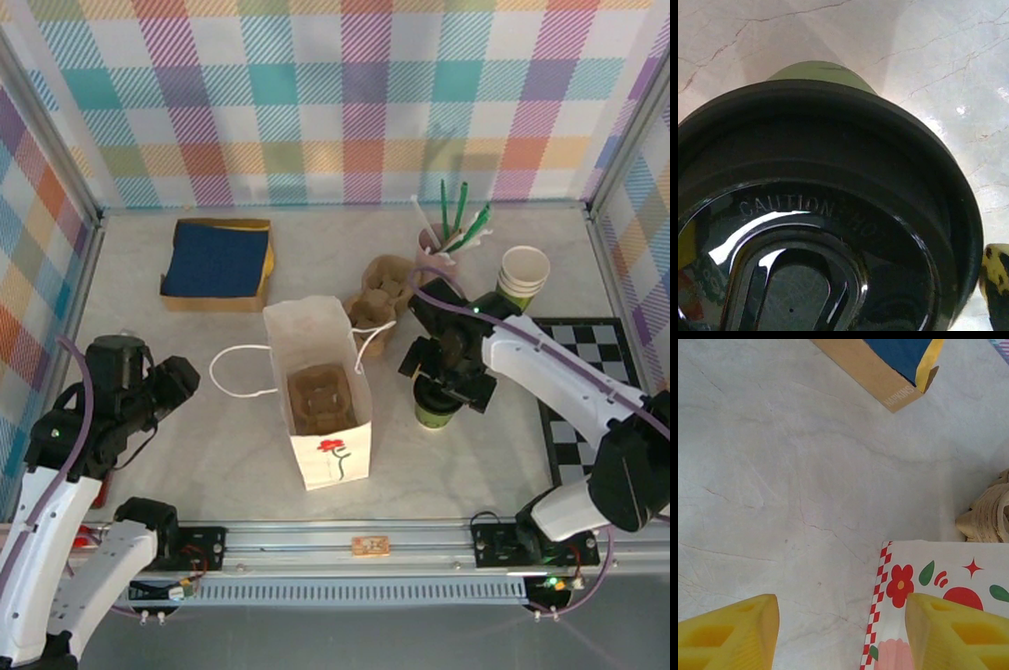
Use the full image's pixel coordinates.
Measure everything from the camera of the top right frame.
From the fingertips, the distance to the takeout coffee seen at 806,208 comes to 0.9 inches.
